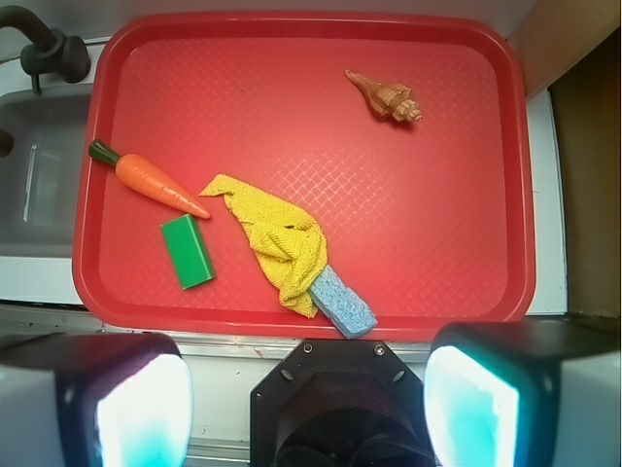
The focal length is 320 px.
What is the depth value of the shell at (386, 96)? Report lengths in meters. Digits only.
0.275
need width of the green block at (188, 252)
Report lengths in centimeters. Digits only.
3.1
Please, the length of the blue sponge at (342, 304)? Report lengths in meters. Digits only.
0.057
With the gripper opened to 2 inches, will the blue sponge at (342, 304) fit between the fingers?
Yes
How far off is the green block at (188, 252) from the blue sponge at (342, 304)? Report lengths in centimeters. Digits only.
13.4
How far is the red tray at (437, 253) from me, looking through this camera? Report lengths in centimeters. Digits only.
28.4
